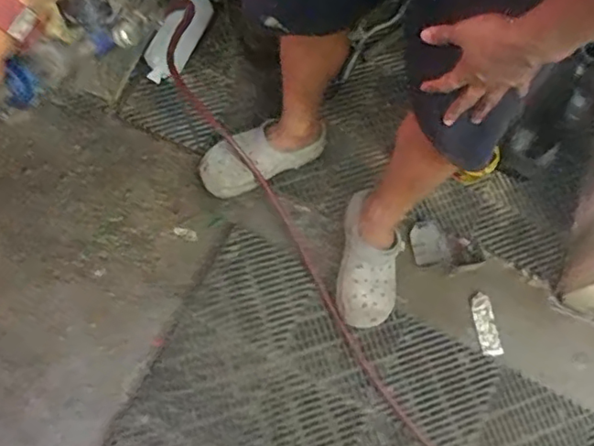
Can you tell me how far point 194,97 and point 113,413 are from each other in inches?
25.14

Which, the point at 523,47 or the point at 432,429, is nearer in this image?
the point at 523,47

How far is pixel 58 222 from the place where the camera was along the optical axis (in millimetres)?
1128

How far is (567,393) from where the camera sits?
1.161 m

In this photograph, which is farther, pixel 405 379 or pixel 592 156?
pixel 592 156

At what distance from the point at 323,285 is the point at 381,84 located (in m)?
0.474

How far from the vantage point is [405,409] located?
3.671 feet

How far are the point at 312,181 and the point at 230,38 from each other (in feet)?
1.189

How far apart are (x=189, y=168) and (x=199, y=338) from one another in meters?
0.348

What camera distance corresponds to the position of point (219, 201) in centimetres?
120.2

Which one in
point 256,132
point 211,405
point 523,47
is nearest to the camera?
point 523,47

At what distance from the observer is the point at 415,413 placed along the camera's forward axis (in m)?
1.119

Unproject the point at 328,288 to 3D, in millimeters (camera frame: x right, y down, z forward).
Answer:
(60, 125, 1151)

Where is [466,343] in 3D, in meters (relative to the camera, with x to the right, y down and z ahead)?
(0.334, 0.237, 1.174)

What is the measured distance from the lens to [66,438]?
40.09 inches

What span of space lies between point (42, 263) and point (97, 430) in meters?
0.320

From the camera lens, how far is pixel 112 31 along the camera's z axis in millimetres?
482

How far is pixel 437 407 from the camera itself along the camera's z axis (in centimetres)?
113.0

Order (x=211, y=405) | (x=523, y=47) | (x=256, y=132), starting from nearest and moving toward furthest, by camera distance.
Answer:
(x=523, y=47), (x=211, y=405), (x=256, y=132)

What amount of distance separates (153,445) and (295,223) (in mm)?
485

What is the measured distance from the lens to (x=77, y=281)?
111.5 centimetres

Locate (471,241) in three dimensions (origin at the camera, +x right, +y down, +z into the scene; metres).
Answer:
(0.366, 0.037, 1.235)

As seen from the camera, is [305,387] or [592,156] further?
[592,156]
